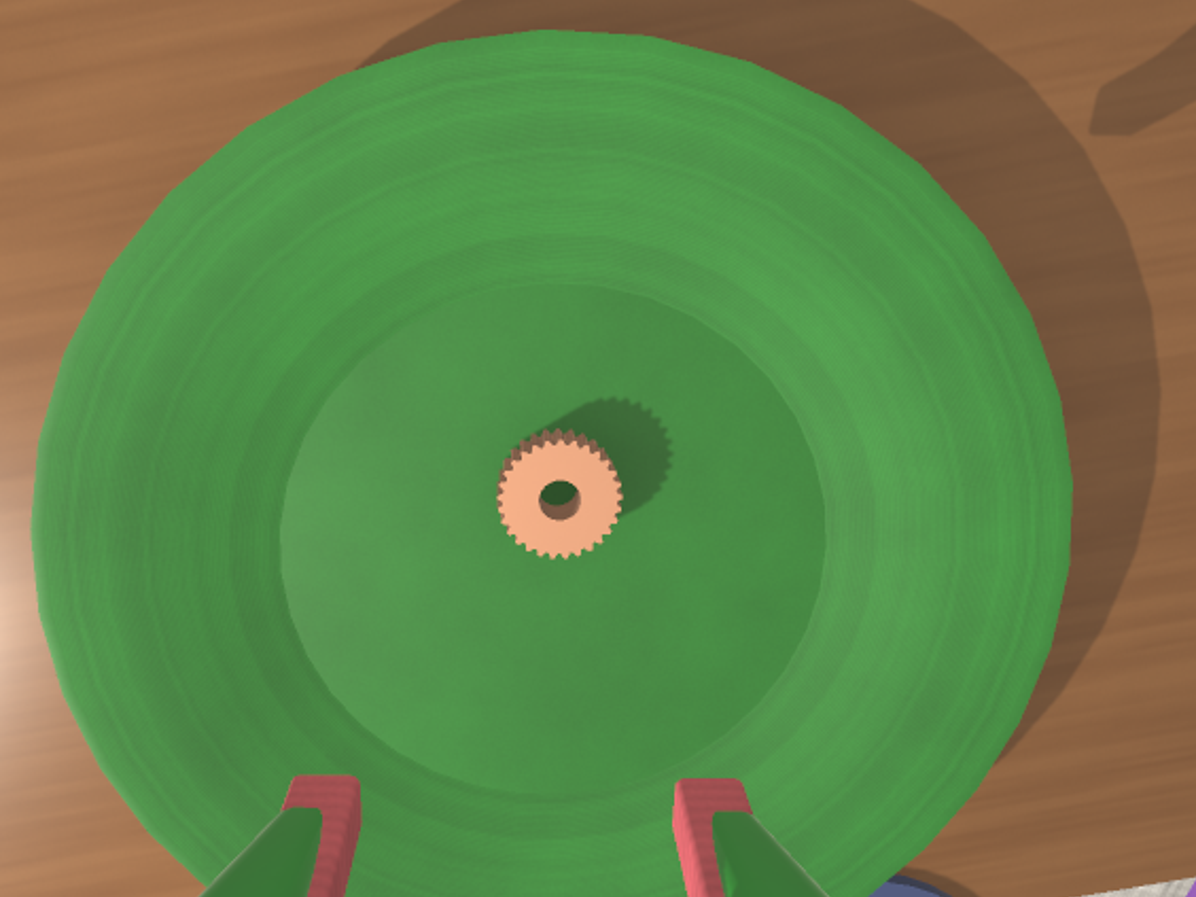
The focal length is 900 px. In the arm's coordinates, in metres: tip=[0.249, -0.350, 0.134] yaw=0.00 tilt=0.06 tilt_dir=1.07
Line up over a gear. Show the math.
Gear: at (571, 516)
Going straight down, the gripper lands at: (509, 530)
Offset right in the picture ≈ 0.014 m
Offset up in the picture ≈ 0.004 m
Picture right, in the arm's axes = (cos(yaw), sin(yaw)) = (cos(0.00), sin(0.00)) = (1.000, 0.000)
Picture up, in the arm's axes = (-sin(yaw), cos(yaw)) = (0.000, 1.000)
Move = offset right × picture right + offset up × picture up = 0.014 × (1.000, 0.000) + 0.004 × (0.000, 1.000) = (0.014, 0.004) m
Goal = tip + move = (0.249, -0.350) + (0.014, 0.004) = (0.263, -0.346) m
Length of the move = √(0.014² + 0.004²) = 0.015 m
Lined up before the move (within 0.02 m)? 0.015 < 0.02, so yes
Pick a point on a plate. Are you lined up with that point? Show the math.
Plate: at (378, 420)
Going straight down, the gripper lands at: (509, 530)
Offset right in the picture ≈ -0.031 m
Offset up in the picture ≈ 0.024 m
Picture right, in the arm's axes = (cos(yaw), sin(yaw)) = (cos(0.00), sin(0.00)) = (1.000, 0.000)
Picture up, in the arm's axes = (-sin(yaw), cos(yaw)) = (0.000, 1.000)
Move = offset right × picture right + offset up × picture up = -0.031 × (1.000, 0.000) + 0.024 × (0.000, 1.000) = (-0.031, 0.024) m
Goal = tip + move = (0.249, -0.350) + (-0.031, 0.024) = (0.218, -0.326) m
Length of the move = √((-0.031)² + 0.024²) = 0.039 m
Lined up (within 0.02 m)? 0.039 ≥ 0.02, so no
